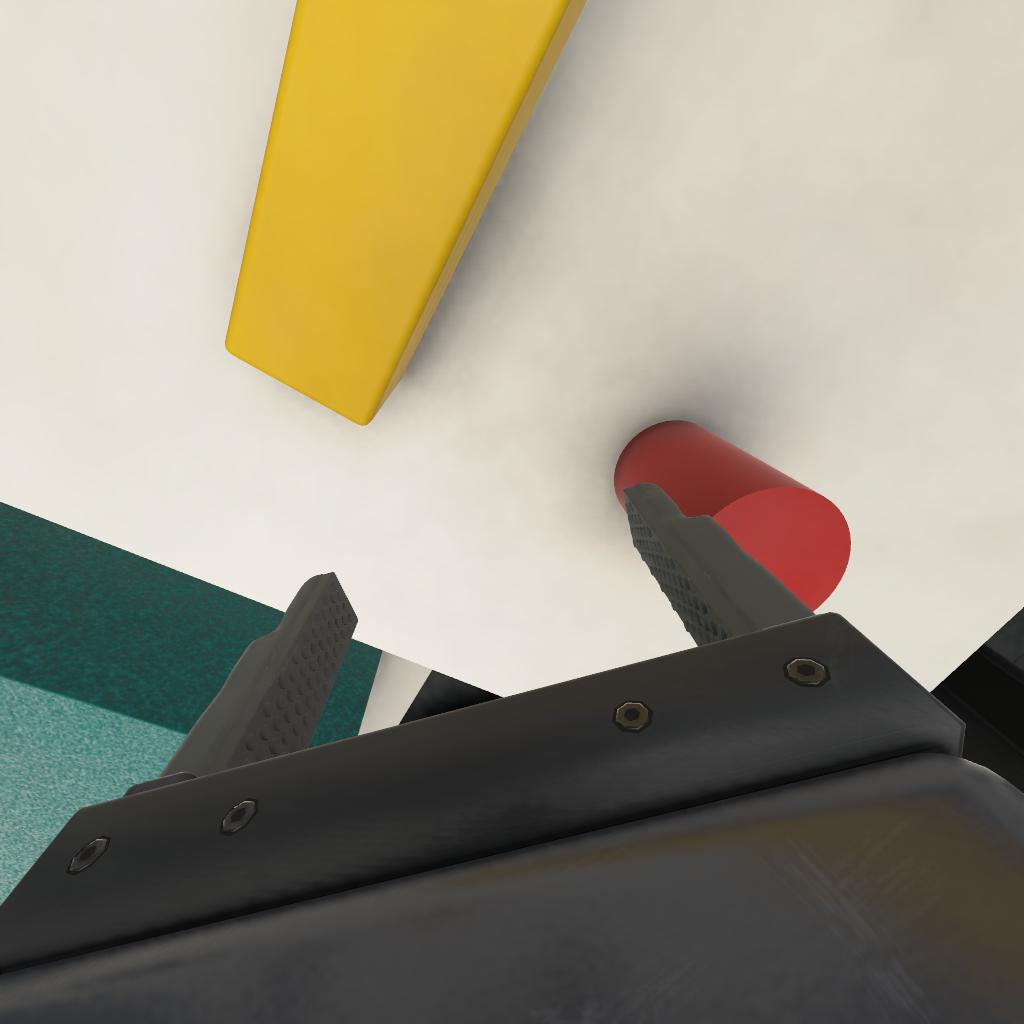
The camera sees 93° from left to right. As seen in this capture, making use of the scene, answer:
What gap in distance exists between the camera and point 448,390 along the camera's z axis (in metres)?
0.241

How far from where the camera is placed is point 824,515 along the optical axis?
166mm

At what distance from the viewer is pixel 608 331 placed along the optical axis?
0.234 m

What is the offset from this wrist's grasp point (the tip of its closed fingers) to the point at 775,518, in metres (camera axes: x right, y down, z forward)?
(0.098, -0.012, 0.010)

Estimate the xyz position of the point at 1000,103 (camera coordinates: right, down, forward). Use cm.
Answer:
(20.7, -17.3, 20.6)

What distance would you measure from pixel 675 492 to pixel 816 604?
0.065 m

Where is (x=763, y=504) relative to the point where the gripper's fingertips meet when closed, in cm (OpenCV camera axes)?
(9.3, -1.7, 0.8)

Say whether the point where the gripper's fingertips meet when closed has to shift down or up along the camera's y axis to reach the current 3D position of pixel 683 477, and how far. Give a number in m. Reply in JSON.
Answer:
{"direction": "up", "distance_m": 0.028}

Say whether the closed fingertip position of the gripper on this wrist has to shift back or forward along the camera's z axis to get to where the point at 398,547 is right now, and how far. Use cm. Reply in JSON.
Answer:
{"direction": "forward", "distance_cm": 11.8}

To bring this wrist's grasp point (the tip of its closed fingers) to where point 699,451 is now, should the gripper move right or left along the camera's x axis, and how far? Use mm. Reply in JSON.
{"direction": "right", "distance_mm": 87}

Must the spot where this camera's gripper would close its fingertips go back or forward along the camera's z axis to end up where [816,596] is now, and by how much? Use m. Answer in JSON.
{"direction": "forward", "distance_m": 0.024}

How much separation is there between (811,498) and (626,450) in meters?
0.103

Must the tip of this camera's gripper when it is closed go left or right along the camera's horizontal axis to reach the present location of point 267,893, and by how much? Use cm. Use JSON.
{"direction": "left", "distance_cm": 1.7}

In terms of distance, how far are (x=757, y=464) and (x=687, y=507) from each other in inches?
1.31

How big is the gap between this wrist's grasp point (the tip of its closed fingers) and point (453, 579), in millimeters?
133

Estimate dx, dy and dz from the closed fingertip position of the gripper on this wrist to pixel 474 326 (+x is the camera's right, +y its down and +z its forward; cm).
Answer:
(-0.9, -10.2, 7.5)

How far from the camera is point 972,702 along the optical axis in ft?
2.145

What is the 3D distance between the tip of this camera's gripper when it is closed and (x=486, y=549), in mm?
122

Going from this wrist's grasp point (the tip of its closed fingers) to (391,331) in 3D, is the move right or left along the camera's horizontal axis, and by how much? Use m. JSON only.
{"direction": "left", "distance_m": 0.034}

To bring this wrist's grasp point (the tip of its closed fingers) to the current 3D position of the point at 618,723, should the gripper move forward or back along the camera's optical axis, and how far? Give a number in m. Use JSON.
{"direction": "back", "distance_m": 0.098}
